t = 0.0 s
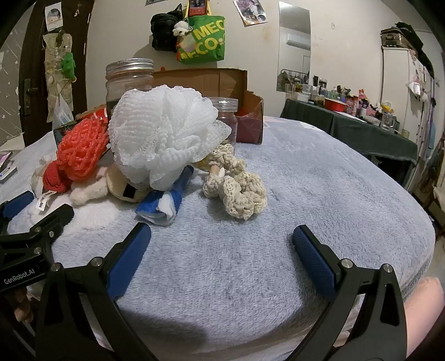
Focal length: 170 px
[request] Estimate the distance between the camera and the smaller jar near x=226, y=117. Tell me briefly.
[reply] Maybe 0.164m.
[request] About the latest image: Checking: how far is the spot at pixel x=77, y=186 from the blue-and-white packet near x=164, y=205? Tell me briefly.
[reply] Estimated: 0.106m.
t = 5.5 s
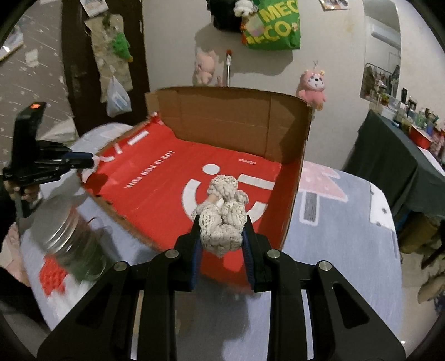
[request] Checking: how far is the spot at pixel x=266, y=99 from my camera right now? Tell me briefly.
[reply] Its depth is about 0.275m.
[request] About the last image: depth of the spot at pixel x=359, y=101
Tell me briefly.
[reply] Its depth is about 0.758m.
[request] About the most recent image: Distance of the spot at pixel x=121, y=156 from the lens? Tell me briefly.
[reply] Looks like 0.332m.
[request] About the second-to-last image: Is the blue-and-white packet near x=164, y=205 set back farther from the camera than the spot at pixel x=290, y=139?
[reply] no
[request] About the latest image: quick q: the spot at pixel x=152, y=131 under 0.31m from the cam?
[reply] no
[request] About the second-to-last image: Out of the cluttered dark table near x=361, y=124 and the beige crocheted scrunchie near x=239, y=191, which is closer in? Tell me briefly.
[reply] It's the beige crocheted scrunchie.
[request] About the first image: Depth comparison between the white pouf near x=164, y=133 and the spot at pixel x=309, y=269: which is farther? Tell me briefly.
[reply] The white pouf near x=164, y=133, I'd say.
